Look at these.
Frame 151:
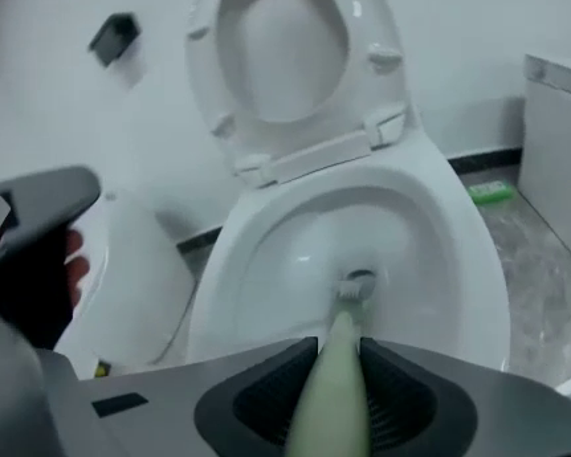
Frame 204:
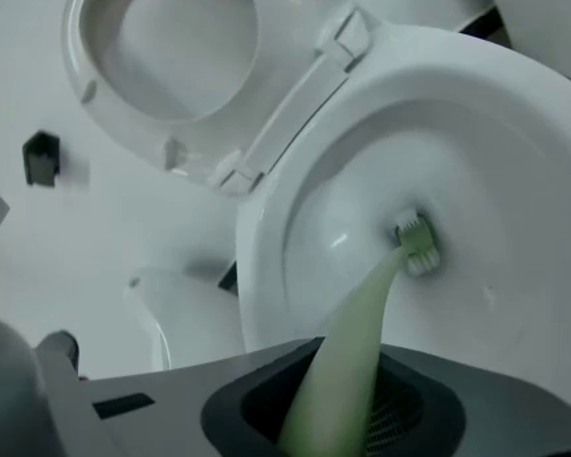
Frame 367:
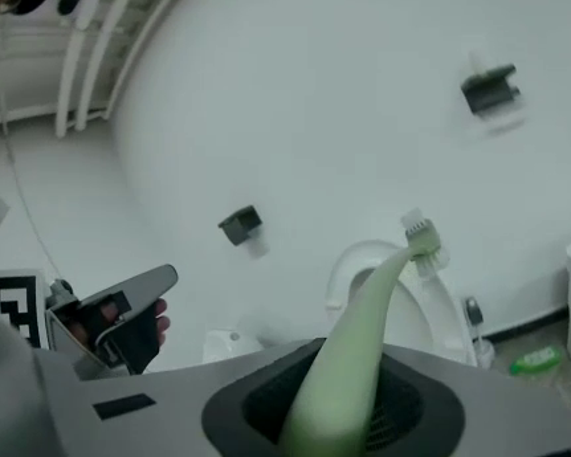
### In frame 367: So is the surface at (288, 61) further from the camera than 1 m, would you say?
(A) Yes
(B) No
B

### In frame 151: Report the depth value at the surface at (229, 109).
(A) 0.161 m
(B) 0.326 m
B

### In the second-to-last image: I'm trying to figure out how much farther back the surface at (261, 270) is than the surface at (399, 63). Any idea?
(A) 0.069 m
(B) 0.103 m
B

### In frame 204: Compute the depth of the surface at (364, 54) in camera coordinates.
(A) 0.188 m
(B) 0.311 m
A

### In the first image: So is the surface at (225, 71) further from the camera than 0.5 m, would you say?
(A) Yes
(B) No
B

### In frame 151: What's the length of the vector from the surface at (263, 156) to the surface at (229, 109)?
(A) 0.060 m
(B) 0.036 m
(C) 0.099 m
C

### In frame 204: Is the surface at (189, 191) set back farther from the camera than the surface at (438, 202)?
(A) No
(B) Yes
B

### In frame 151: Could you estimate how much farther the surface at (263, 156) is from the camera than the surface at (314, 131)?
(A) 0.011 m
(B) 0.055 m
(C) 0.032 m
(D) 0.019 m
B

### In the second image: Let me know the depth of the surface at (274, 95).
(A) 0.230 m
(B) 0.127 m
A

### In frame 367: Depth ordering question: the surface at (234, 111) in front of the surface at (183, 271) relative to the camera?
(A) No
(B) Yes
B

